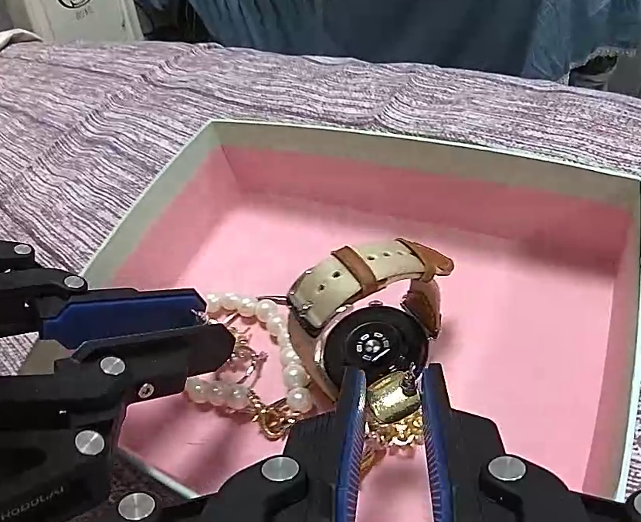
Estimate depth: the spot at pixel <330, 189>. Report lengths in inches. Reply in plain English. The depth of the spot at pixel <330, 189> is 8.6 inches.
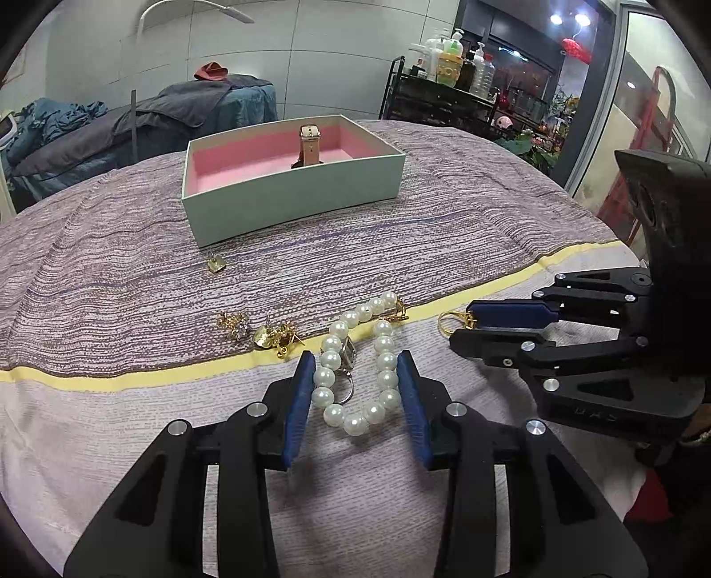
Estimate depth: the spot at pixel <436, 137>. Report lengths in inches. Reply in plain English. The depth of the spot at pixel <436, 137> is 16.3 inches.
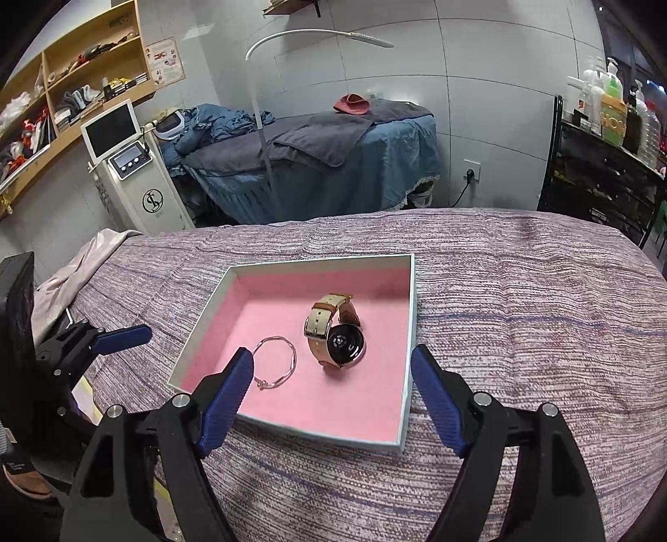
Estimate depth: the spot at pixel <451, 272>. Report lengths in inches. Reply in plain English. The depth of the spot at pixel <451, 272> is 9.2 inches.
